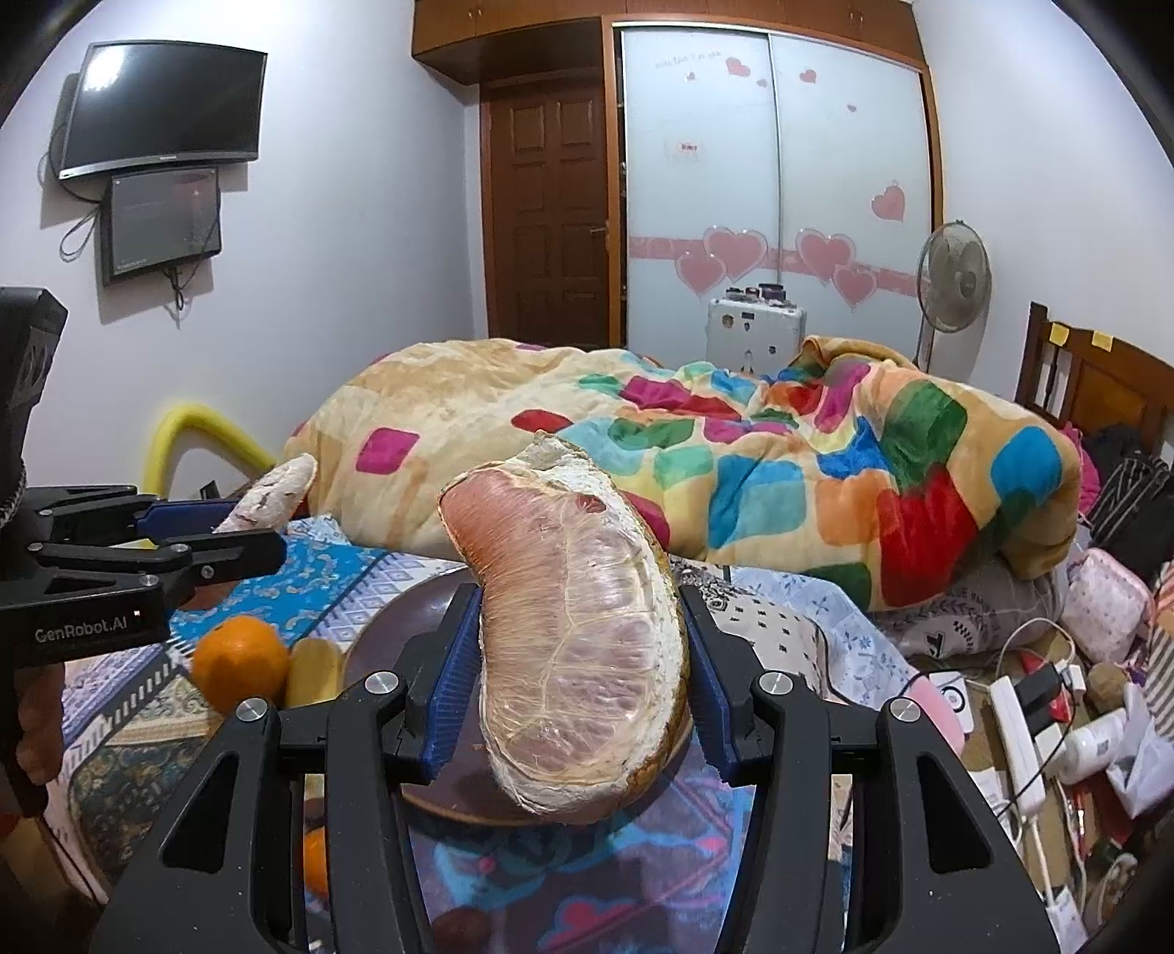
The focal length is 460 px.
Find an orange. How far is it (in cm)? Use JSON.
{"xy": [242, 660], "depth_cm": 18.3}
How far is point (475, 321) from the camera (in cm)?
273.4
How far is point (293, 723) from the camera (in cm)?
6.3
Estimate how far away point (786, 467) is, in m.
0.53
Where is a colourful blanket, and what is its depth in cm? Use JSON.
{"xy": [862, 472], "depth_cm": 48.5}
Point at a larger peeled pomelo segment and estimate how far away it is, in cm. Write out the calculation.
Pixel: (580, 621)
Edge pixels: (481, 644), (677, 606)
Span in the image = sqrt((677 - 481)^2 + (644 - 606)^2) = 200 px
Physical span: about 4.6 cm
Depth = focal length * physical span / span in the image = 460 * 4.6 / 200 = 10.6 cm
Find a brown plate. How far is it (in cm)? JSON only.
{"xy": [467, 793], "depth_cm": 16.1}
